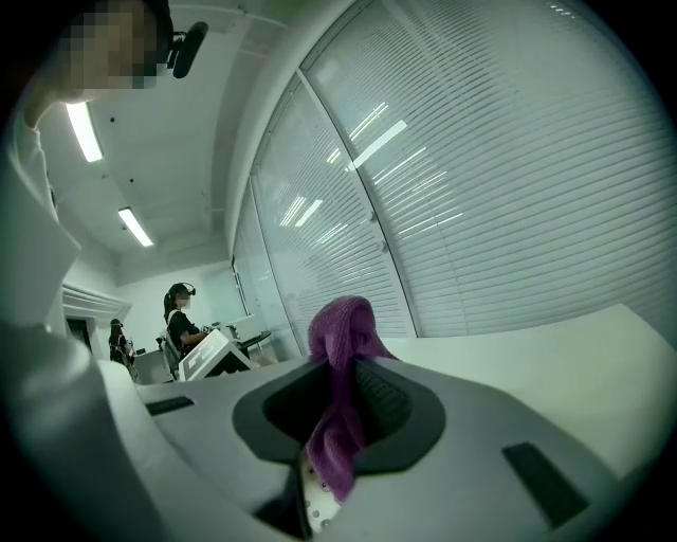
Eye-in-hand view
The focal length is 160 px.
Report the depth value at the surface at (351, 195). That's 57.0 centimetres.
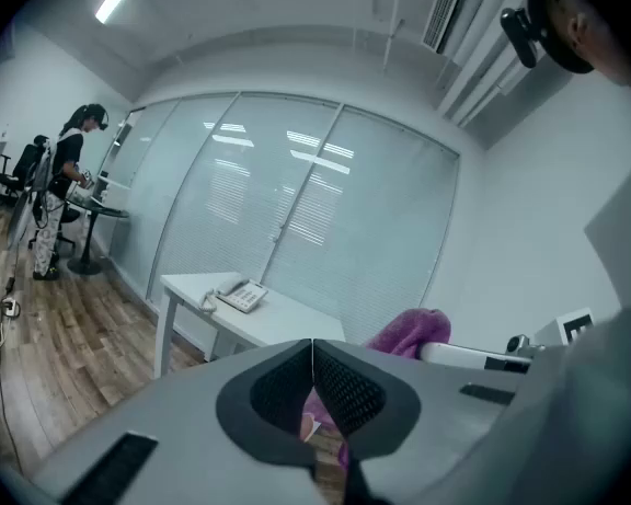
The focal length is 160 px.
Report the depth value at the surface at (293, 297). That's 108.6 centimetres.
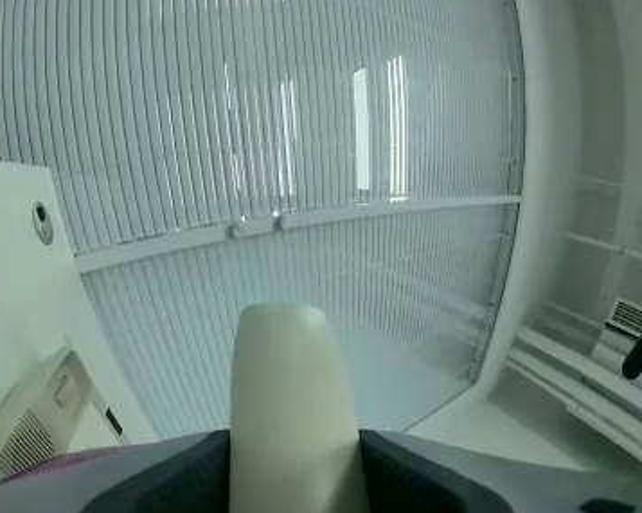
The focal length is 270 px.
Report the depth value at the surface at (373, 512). That's 6.8 centimetres.
